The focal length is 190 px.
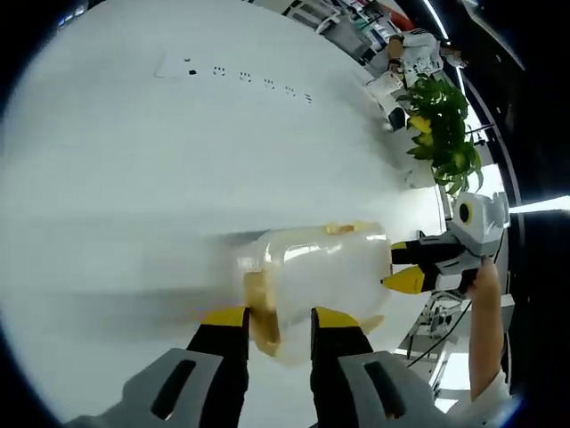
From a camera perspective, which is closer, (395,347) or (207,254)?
(207,254)

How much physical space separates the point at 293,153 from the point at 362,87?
0.547 metres

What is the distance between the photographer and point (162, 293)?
0.431 feet

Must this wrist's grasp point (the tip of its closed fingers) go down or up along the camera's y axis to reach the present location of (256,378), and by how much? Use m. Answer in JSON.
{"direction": "down", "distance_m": 0.129}

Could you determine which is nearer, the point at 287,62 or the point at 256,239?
the point at 256,239

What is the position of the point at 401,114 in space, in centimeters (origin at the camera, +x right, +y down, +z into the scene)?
(43.4, -38.6, 49.7)

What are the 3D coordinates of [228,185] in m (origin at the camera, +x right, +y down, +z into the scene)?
(-0.054, -0.037, 0.185)

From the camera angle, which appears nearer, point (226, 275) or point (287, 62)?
point (226, 275)

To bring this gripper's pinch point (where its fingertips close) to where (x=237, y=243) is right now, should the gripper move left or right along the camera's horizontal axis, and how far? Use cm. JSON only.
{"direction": "left", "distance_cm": 4.0}

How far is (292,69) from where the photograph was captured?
11.52 inches

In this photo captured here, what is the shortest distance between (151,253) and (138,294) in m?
0.040

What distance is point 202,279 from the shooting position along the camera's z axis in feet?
0.508

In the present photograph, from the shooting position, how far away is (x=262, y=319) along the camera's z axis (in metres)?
0.106

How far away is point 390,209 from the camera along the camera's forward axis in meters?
0.393

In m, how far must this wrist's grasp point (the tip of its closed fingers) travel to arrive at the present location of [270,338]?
0.032

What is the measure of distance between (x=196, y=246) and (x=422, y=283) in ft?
0.759

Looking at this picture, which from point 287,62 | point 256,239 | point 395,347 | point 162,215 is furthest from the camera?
point 395,347

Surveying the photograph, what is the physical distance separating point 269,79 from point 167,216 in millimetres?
265

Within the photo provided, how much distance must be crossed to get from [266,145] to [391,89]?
26.31 inches

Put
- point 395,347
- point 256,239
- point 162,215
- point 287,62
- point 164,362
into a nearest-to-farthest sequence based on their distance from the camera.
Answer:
point 164,362, point 162,215, point 256,239, point 287,62, point 395,347

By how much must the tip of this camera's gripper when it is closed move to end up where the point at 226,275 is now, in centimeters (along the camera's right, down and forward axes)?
(-4.9, 0.0, 4.5)

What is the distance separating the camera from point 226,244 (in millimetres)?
174

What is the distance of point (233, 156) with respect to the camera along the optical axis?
7.60 inches

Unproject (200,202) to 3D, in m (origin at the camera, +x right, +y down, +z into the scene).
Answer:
(-0.076, -0.017, 0.166)

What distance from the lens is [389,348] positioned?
327 mm

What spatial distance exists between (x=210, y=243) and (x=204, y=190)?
5.2 centimetres

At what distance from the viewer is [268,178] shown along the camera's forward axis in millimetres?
214
